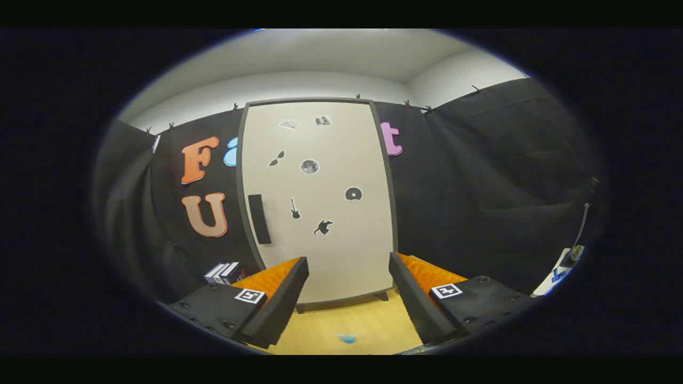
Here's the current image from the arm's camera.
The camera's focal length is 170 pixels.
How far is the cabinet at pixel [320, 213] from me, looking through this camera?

421 millimetres

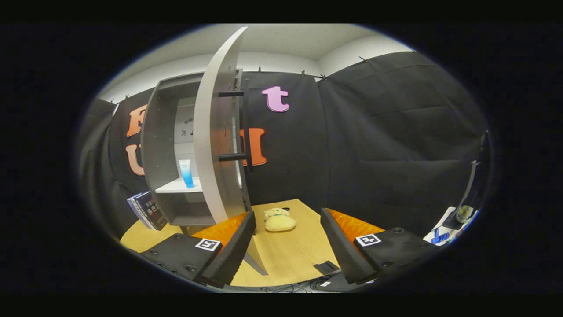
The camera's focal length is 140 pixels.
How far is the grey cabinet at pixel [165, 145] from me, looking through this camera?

528 millimetres

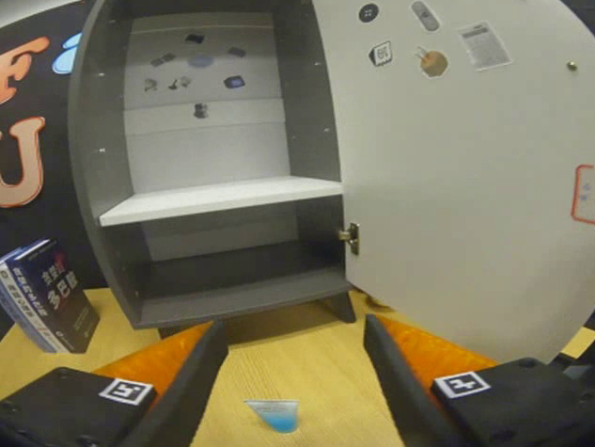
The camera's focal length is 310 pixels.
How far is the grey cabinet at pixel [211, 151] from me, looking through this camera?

665 millimetres

